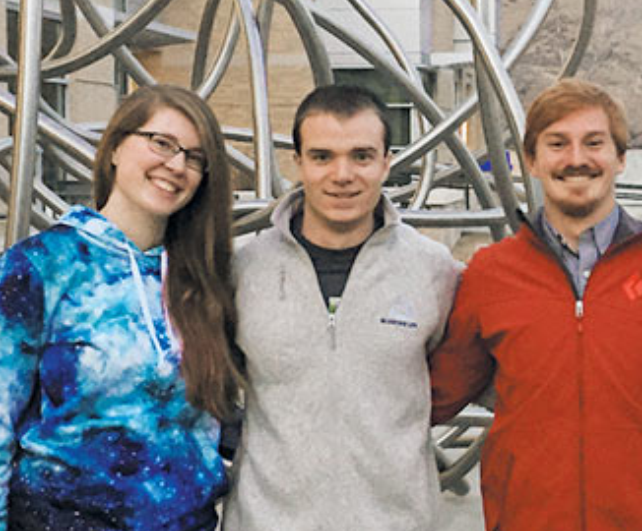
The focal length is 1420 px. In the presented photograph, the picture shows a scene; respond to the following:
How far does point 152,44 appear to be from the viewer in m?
20.7

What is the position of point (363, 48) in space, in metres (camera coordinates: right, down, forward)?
(0.12, -0.64, 4.16)

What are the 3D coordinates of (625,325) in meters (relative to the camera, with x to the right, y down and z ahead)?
(0.51, 0.10, 2.37)

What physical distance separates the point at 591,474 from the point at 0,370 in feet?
3.26

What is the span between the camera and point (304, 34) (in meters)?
3.33

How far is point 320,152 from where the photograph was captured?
2368 millimetres

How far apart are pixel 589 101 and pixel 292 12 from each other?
1.13 m

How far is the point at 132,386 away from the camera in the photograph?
2.39 m

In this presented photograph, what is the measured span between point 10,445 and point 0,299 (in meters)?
0.24

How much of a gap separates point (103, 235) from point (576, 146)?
81 cm

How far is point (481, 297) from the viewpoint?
2.44m

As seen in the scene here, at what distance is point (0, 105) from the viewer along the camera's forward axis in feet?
11.6

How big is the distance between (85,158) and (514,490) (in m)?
1.86

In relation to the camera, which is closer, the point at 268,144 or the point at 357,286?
the point at 357,286

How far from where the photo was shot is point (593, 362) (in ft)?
7.73

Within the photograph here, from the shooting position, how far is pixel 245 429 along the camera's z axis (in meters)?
2.47

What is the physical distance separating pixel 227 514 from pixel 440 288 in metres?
0.54

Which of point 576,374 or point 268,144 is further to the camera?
point 268,144

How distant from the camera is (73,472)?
93.2 inches

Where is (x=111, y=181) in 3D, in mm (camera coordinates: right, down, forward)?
(-364, -146, 2497)
